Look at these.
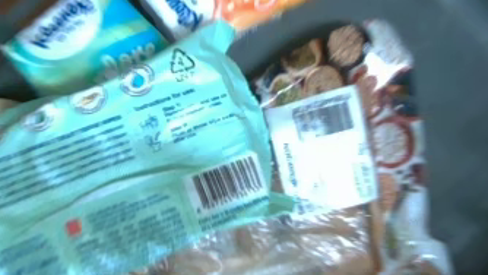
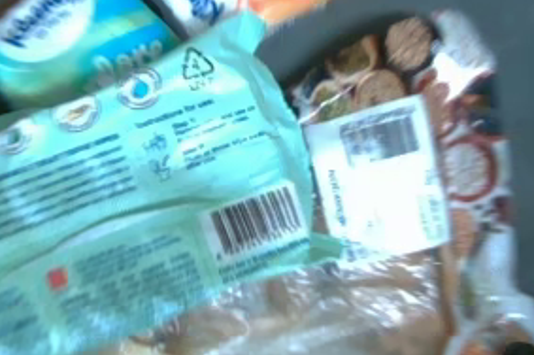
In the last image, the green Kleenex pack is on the left.
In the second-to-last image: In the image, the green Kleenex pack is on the left.
